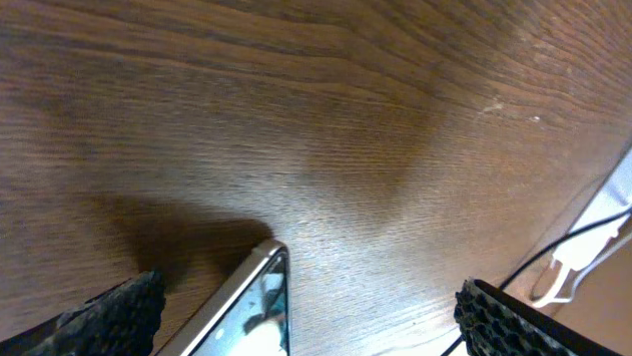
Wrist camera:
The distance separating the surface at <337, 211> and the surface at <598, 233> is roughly 0.36 meters.
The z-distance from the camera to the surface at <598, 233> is 0.34 meters.
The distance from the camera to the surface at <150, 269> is 0.09 meters.
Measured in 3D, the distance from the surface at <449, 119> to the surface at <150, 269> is 0.12 meters.
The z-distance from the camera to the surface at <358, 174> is 0.12 meters.
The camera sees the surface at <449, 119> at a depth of 0.13 meters.
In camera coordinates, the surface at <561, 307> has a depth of 0.70 meters.
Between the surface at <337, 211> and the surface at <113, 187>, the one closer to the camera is the surface at <113, 187>.
